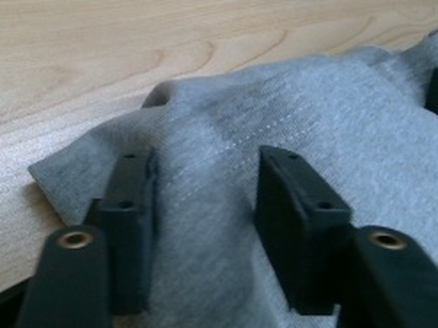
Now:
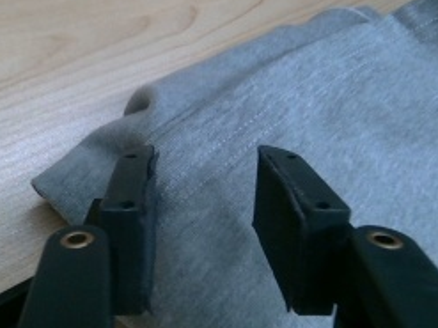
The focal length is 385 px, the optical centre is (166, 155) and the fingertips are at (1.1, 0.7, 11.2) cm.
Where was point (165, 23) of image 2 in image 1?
[181, 59]
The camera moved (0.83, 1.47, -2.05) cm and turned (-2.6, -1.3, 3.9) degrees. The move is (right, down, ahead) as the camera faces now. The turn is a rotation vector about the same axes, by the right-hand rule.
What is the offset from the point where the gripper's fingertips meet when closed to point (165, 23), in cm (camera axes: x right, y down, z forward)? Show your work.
In image 1: (181, 59)
Lens distortion: small
Without the rotation = (181, 59) rotated by (2.6, 1.3, -3.9) degrees = (183, 39)
Disparity in x = 183 - 165 = 18 px
Pixels from centre = 183 - 166 = 17 px
Depth = (focal length × move right - pixels from centre × move ahead) / disparity = (385 × 0.83 - 17 × (-2.05)) / 18 = (319.55 - (-34.85)) / 18 = 354.4 / 18 = 19.7 cm
Right of the camera = (x - centre x) × depth / focal length = (165 - 166) × 19.7 / 385 = -0.1 cm
Down from the camera = (y - centre y) × depth / focal length = (23 - 155) × 19.7 / 385 = -6.8 cm
Offset = (right, down, depth) - fingertips = (-0.1, -6.8, 19.7) - (1.1, 0.7, 11.2) = (-1.2, -7.5, 8.5) cm
Between the fingers? no
